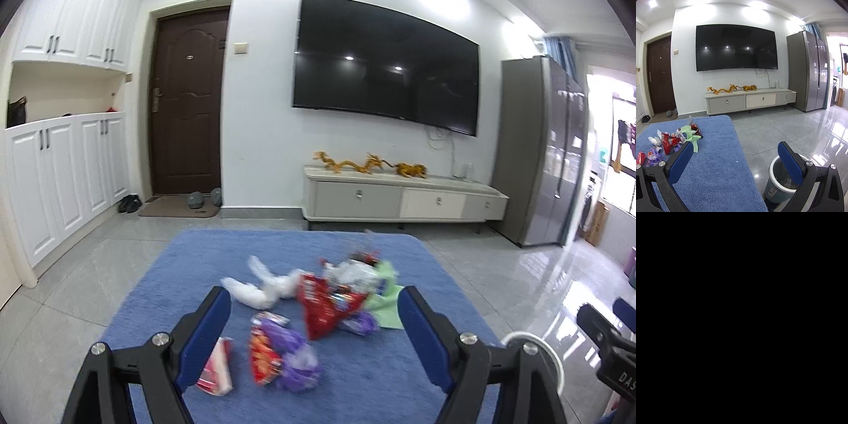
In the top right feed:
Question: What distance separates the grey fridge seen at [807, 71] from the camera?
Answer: approx. 1.57 m

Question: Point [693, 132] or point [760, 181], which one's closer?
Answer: point [693, 132]

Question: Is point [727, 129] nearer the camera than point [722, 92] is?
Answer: yes

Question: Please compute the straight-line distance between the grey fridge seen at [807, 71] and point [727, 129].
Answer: approx. 1.94 m

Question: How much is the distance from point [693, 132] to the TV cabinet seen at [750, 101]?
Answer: approx. 1.39 m

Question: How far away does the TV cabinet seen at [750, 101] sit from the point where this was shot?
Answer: approx. 1.69 m

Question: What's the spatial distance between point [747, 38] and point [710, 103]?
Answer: approx. 1.34 m

